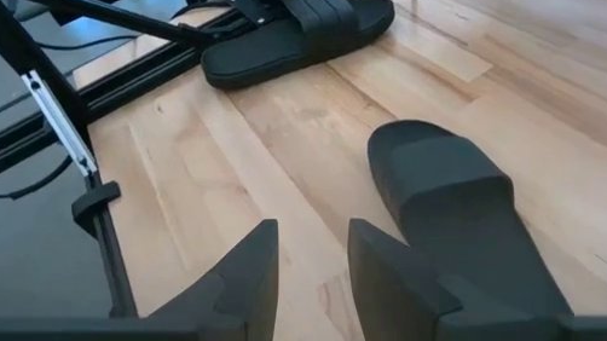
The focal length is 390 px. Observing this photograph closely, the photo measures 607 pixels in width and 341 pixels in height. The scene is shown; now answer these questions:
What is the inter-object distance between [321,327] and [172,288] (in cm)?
15.1

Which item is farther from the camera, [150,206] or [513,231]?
[150,206]

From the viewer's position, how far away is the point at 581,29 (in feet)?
1.56

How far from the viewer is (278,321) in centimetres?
33.5

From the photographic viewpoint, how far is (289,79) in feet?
1.76

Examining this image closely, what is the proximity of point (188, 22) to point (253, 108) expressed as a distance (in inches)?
11.23

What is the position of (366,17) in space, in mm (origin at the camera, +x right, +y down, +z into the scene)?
(86, -209, 536)

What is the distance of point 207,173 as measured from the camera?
45.9 centimetres

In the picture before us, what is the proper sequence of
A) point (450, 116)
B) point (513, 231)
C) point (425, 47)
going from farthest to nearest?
point (425, 47), point (450, 116), point (513, 231)

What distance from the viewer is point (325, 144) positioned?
1.469 ft

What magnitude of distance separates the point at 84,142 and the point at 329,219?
1.277 feet

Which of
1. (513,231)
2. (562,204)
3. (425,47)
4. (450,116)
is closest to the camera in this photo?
(513,231)

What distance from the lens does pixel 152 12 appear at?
2.566ft

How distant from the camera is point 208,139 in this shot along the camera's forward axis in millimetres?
494

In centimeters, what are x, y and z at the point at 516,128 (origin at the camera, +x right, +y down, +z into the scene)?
(21.5, -4.2, 40.6)

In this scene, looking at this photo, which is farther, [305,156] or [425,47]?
[425,47]

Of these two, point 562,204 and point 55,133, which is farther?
point 55,133

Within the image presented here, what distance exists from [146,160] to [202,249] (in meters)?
0.17

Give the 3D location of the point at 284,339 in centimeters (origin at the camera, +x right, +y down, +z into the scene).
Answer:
(-1.6, 13.9, 32.5)

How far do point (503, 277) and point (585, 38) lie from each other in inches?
13.32

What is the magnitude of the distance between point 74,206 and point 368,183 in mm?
351

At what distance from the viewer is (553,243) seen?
33.0cm

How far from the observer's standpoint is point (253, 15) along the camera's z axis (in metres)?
0.61
